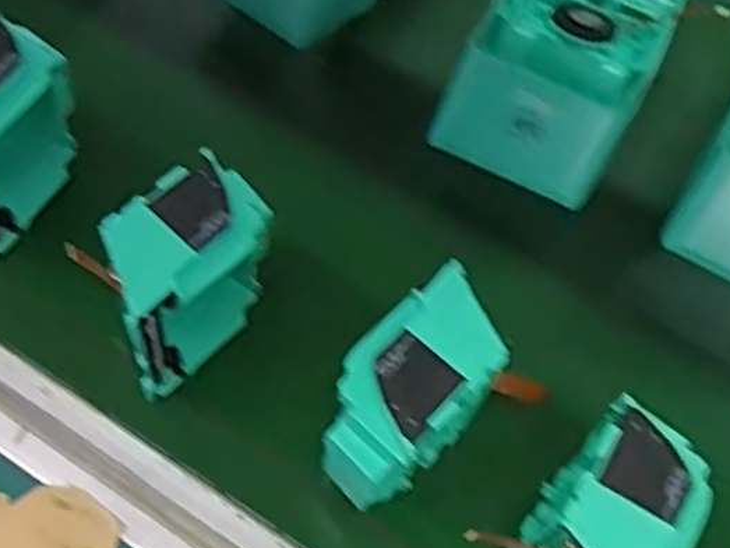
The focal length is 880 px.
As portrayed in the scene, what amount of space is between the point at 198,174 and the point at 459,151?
135 millimetres

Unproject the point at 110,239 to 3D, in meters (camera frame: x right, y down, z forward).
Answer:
(-0.094, -0.012, 0.322)

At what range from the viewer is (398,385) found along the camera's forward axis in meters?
0.305

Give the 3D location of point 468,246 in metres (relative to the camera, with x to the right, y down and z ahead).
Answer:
(0.050, -0.012, 0.451)

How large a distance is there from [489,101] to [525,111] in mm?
17

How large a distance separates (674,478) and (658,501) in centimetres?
1.0

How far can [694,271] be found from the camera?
1.420 ft

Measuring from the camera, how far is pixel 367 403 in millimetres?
305

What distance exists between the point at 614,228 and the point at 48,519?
0.293 m

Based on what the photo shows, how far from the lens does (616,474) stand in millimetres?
297

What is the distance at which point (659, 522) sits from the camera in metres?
0.291

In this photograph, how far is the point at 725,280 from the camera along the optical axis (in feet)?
1.377

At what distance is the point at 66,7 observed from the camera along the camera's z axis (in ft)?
1.648

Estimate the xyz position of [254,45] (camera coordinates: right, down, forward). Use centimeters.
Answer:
(-5.9, -11.6, 47.1)

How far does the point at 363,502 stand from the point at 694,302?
19.8 centimetres

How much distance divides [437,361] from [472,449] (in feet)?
0.444

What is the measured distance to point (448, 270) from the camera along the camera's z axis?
1.080ft

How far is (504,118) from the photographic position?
415 mm
